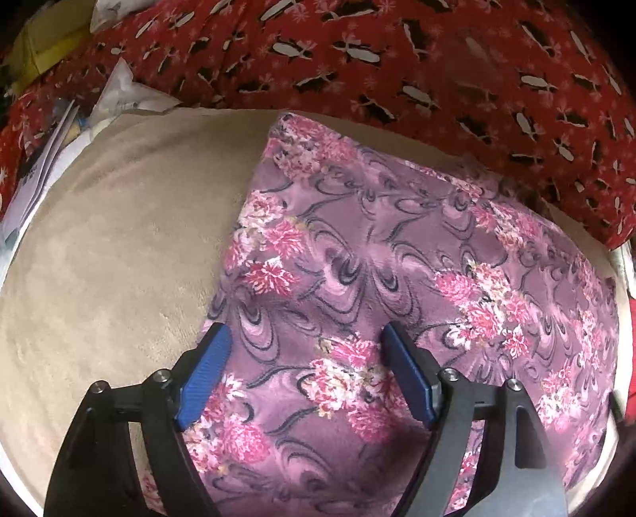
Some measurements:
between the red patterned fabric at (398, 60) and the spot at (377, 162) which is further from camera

the red patterned fabric at (398, 60)

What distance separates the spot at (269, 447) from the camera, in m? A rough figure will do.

0.08 m

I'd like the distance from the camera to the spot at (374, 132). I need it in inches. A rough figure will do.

8 in

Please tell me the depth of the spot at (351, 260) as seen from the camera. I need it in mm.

126 mm

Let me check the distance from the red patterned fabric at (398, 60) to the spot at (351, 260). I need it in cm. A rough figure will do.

24 cm

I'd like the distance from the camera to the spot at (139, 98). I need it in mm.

261 mm

